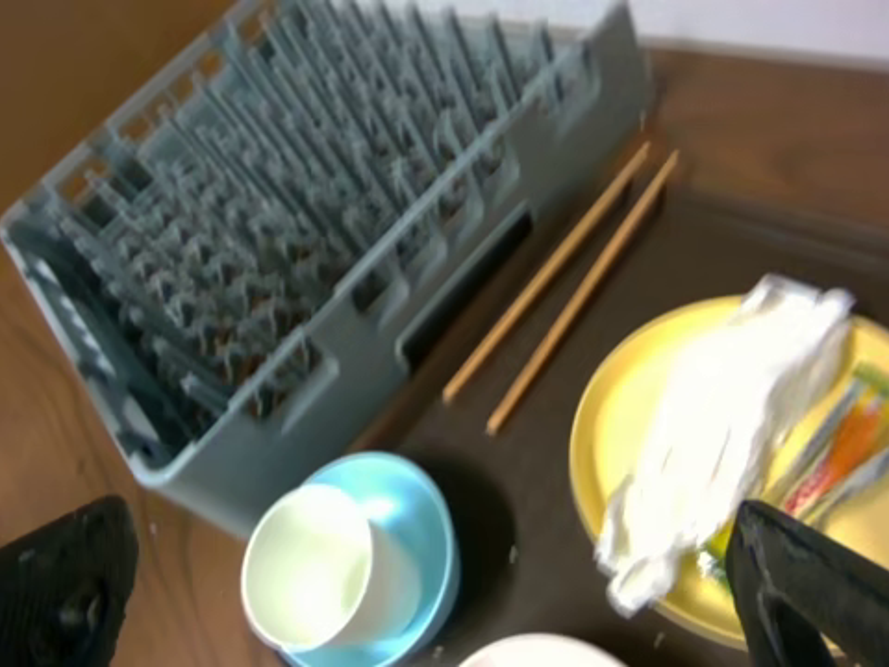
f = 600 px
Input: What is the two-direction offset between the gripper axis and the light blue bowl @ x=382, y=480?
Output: left: 1.1 inches / down: 6.6 inches
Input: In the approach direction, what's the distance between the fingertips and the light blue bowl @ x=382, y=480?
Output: 8.9 inches
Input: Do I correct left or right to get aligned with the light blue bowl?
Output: left
